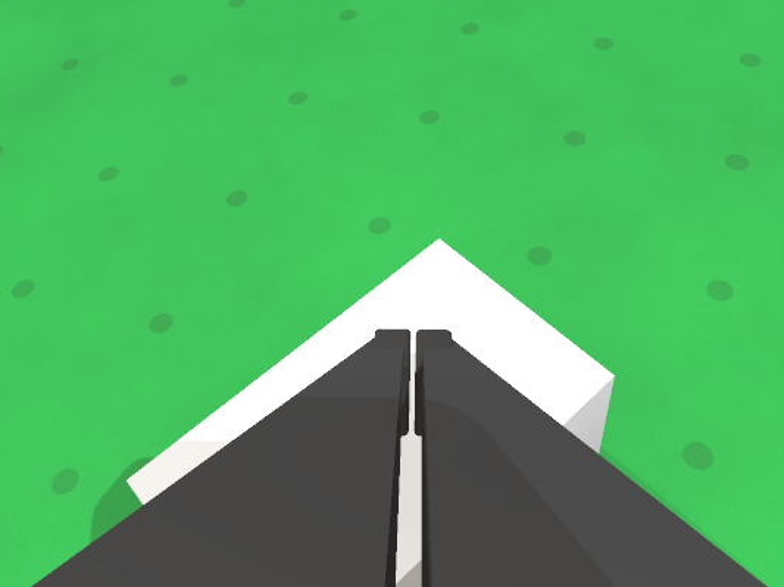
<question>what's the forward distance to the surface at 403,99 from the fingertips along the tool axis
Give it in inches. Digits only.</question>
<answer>5.3</answer>
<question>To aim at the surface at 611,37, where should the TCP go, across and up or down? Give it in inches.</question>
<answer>2.6 to the right, then 2.3 up</answer>
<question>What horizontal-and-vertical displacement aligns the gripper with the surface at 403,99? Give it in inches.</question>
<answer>0.2 to the left, then 1.5 up</answer>
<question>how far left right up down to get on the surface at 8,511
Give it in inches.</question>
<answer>3.8 to the left, then 2.0 down</answer>
